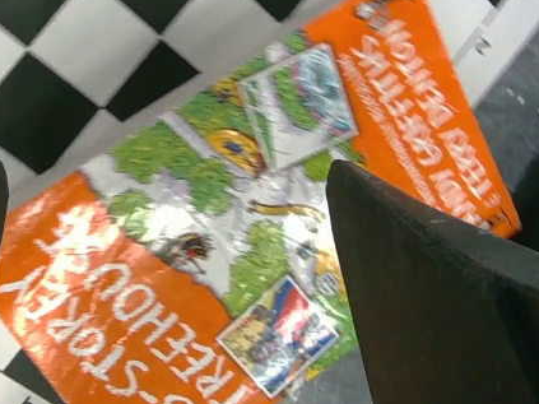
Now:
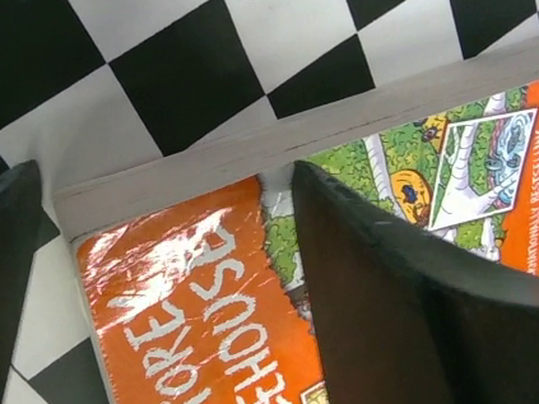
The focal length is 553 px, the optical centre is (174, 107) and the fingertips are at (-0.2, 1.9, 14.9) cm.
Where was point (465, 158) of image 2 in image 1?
[274, 104]
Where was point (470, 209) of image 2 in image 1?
[308, 144]
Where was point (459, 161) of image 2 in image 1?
[269, 108]
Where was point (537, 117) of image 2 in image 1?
[332, 50]
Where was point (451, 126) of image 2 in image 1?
[242, 83]
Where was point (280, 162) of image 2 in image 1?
[92, 155]
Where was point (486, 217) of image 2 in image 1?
[329, 146]
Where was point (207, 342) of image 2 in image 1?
[98, 307]
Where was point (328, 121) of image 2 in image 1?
[149, 111]
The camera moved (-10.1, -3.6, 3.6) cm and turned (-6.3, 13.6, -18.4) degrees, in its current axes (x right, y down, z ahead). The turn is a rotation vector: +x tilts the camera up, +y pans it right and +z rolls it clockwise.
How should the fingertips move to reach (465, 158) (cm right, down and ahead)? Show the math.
Match in image 1: (274, 104)
Lens distortion: small
With the camera's turn undone = (274, 104) rotated by (6.3, -13.6, 18.4) degrees = (149, 55)
Shift in x = 149 - 465 = -316 px
Pixels from centre = 149 - 174 = -25 px
Depth = (focal length * move right - pixels from centre * move ahead) / shift = (553 * (-10.1) - (-25) * 3.6) / (-316) = (-5585.3 - (-90)) / (-316) = -5495.3 / (-316) = 17.4 cm
Right of the camera = (x - centre x) * depth / focal length = (465 - 174) * 17.4 / 553 = 9.2 cm
Down from the camera = (y - centre y) * depth / focal length = (158 - 107) * 17.4 / 553 = 1.6 cm
Offset = (right, down, depth) - fingertips = (9.2, 1.6, 17.4) - (-0.2, 1.9, 14.9) = (9.4, -0.3, 2.5) cm
Would the fingertips close on that exact spot? no
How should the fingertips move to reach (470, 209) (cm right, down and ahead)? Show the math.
Match in image 1: (308, 144)
Lens distortion: small
With the camera's turn undone = (308, 144) rotated by (6.3, -13.6, 18.4) degrees = (168, 102)
Shift in x = 168 - 470 = -302 px
Pixels from centre = 168 - 174 = -6 px
Depth = (focal length * move right - pixels from centre * move ahead) / shift = (553 * (-10.1) - (-6) * 3.6) / (-302) = (-5585.3 - (-21.6)) / (-302) = -5563.7 / (-302) = 18.4 cm
Right of the camera: about 10.0 cm
Down from the camera: about 3.4 cm
Offset = (right, down, depth) - fingertips = (10.0, 3.4, 18.4) - (-0.2, 1.9, 14.9) = (10.2, 1.5, 3.5) cm
Would the fingertips close on that exact spot? no
